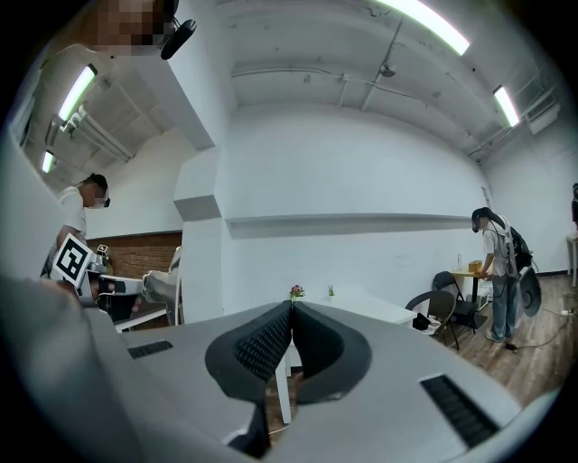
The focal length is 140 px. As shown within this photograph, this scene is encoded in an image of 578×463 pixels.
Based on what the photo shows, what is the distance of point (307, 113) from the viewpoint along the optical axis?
138.5 cm

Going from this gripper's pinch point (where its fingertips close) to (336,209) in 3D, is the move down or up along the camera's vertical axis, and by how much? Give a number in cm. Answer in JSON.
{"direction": "up", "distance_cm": 25.5}

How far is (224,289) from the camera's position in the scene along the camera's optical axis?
102.0 cm

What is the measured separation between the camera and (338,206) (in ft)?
3.77

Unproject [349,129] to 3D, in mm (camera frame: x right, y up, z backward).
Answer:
(702, 1244, -1350)

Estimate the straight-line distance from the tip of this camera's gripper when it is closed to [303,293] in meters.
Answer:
1.08

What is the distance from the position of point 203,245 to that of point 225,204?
0.40m

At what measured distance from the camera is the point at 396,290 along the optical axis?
118.3 centimetres

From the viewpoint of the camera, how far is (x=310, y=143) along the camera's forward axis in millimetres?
1283

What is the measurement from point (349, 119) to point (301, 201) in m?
1.39

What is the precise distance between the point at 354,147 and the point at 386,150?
1.472 feet

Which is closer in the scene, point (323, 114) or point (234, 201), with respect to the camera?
point (234, 201)

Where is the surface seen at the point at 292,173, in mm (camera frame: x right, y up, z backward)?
(3, 550, -1204)

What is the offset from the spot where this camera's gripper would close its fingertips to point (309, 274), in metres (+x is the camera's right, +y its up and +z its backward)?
(0.165, -0.326, -1.092)

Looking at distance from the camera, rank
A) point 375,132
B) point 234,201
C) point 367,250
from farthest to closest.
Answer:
1. point 375,132
2. point 367,250
3. point 234,201

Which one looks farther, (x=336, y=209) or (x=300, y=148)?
(x=300, y=148)

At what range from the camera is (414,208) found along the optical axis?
1175 mm

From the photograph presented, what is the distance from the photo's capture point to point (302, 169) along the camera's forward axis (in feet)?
3.98

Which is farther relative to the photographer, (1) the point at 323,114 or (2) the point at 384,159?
(1) the point at 323,114

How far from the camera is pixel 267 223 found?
1271 mm

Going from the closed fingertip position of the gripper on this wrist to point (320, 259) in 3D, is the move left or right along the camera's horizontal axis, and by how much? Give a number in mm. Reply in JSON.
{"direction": "right", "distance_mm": 266}

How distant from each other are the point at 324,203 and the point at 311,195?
0.451 feet

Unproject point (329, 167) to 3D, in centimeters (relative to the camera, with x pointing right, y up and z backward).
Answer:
(36.1, 62.8, -122.6)

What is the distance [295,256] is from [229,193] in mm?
836

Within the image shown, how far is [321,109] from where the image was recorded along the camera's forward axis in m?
1.41

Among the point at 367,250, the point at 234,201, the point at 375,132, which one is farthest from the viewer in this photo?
the point at 375,132

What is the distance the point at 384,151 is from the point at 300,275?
66.99 inches
